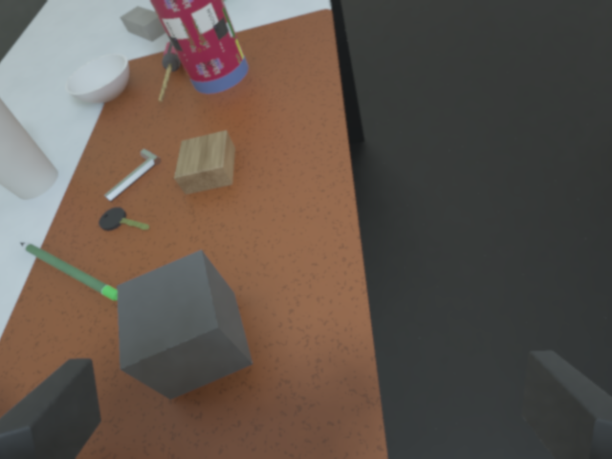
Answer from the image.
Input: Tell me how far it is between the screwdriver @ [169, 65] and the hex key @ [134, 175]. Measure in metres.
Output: 0.177 metres or so.
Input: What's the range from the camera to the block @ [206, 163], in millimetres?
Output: Roughly 360 millimetres from the viewpoint.
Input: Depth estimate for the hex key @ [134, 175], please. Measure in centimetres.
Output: I'd say 40.2 centimetres.
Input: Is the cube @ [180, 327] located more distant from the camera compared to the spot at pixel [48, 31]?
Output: Nope
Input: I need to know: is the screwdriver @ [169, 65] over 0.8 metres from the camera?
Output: Nope
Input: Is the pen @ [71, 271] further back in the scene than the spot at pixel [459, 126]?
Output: Nope
